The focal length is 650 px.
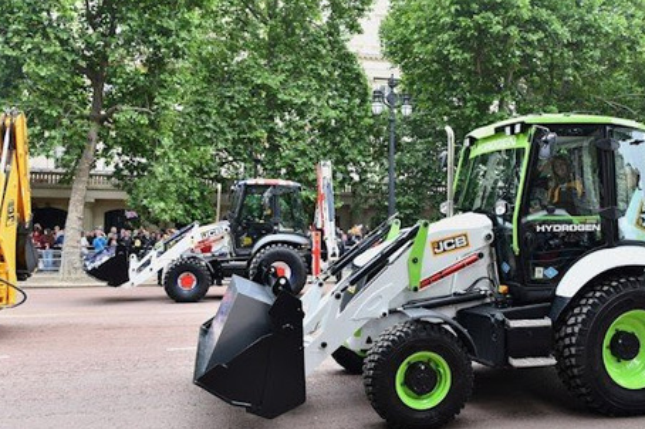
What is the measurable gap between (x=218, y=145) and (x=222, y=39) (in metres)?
4.42

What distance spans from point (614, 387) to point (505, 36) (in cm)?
1770

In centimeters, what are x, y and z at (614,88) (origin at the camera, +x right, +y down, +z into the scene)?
(1117, -482, 2442)

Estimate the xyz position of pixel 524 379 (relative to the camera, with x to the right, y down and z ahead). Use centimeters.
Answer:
(213, 174, 675)

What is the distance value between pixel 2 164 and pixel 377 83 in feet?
89.7

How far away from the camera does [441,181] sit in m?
26.4

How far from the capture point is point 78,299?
15.4 m

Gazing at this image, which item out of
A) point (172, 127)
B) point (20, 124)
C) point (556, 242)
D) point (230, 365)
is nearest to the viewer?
point (230, 365)

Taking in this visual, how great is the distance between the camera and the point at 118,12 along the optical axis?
1898 cm

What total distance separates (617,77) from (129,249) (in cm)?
1815

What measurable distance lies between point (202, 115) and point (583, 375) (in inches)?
799

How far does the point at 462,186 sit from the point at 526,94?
1837cm

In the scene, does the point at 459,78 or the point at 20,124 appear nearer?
the point at 20,124

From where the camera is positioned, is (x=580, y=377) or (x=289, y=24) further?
(x=289, y=24)

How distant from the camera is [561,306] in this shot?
5.47 m

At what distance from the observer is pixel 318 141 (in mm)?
25396

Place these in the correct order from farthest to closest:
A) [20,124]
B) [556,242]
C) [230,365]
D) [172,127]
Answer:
[172,127]
[20,124]
[556,242]
[230,365]

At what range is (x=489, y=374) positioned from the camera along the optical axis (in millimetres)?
6967

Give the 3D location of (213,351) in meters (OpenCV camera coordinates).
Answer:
(-0.80, 1.01, 4.85)

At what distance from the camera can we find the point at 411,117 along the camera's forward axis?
1042 inches

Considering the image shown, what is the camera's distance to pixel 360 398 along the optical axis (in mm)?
6150

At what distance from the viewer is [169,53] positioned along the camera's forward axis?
64.6 ft
